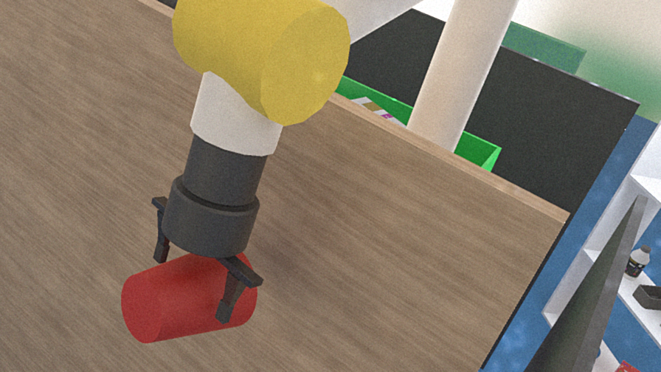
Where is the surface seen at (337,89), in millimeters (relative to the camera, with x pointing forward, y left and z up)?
(1323, -17, 228)

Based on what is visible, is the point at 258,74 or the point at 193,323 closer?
the point at 258,74

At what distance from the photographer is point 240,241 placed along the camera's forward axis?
410mm

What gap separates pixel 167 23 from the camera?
51.3 cm

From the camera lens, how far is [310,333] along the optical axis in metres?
0.534

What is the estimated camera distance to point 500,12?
555mm

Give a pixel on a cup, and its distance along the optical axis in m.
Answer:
[181,299], 0.411 m

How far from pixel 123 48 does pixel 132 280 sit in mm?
257

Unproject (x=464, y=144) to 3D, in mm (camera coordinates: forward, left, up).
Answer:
(1215, -291, 91)

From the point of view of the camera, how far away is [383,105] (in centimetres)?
127.8

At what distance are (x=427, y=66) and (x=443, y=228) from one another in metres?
1.231

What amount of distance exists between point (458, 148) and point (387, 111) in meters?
0.182

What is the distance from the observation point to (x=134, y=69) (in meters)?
0.558

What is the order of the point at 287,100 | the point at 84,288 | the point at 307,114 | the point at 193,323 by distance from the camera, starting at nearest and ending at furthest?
the point at 287,100 → the point at 307,114 → the point at 193,323 → the point at 84,288

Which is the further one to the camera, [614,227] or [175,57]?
[614,227]

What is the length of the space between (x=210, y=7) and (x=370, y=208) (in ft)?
0.645

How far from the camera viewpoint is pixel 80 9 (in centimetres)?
57.6

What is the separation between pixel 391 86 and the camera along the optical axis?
5.446 ft
